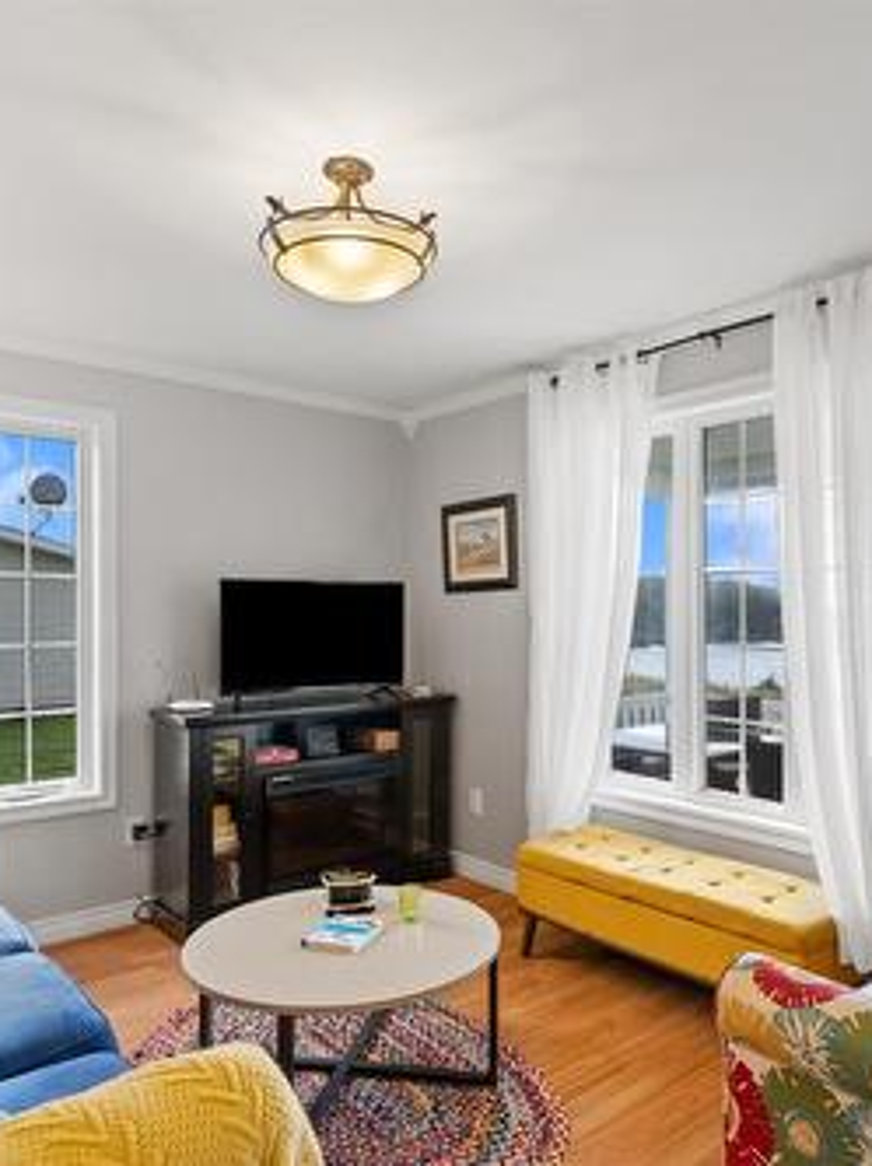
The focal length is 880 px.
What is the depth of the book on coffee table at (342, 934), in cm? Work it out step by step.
Endpoints: (303, 934), (380, 934)
Actual span ≈ 19.9 cm
Apparent span = 380 - 303 = 77 px
Depth = focal length × actual span / apparent span = 880 × 19.9 / 77 = 227.4 cm
